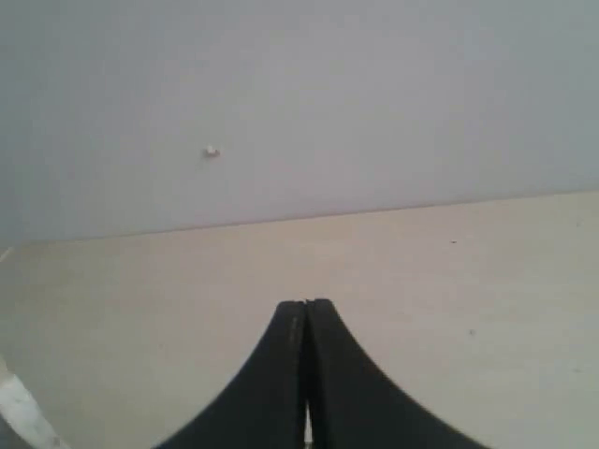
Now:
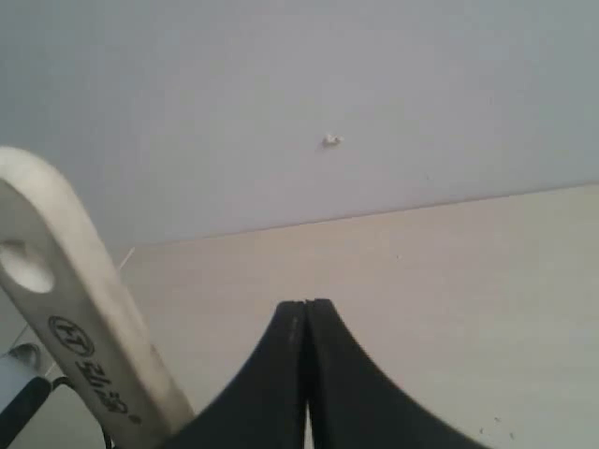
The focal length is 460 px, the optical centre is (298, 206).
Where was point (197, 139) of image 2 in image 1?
[82, 136]
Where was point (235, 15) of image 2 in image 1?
[121, 22]
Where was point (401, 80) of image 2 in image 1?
[272, 102]
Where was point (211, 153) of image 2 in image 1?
[95, 151]
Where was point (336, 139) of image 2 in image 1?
[216, 151]
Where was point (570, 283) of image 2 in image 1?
[394, 287]
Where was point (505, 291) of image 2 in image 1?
[345, 292]
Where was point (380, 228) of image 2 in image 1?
[254, 235]
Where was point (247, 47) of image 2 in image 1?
[133, 53]
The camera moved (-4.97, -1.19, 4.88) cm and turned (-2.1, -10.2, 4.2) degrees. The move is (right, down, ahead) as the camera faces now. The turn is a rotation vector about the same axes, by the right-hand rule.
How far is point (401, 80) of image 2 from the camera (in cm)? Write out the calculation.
In image 1: (272, 102)
Lens distortion: small
Corrected for the turn = (272, 102) rotated by (2.1, 10.2, -4.2) degrees = (346, 83)
Shift in x = 346 - 401 = -55 px
Pixels from centre = 346 - 298 = 48 px
Depth = (focal length * move right - pixels from centre * move ahead) / shift = (460 * (-4.97) - 48 * 4.88) / (-55) = (-2286.2 - 234.24) / (-55) = -2520.44 / (-55) = 45.8 cm
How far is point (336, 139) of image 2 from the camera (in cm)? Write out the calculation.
In image 1: (216, 151)
Lens distortion: small
Corrected for the turn = (216, 151) rotated by (2.1, 10.2, -4.2) degrees = (294, 138)
Shift in x = 294 - 336 = -42 px
Pixels from centre = 294 - 298 = -4 px
Depth = (focal length * move right - pixels from centre * move ahead) / shift = (460 * (-4.97) - (-4) * 4.88) / (-42) = (-2286.2 - (-19.52)) / (-42) = -2266.68 / (-42) = 54.0 cm
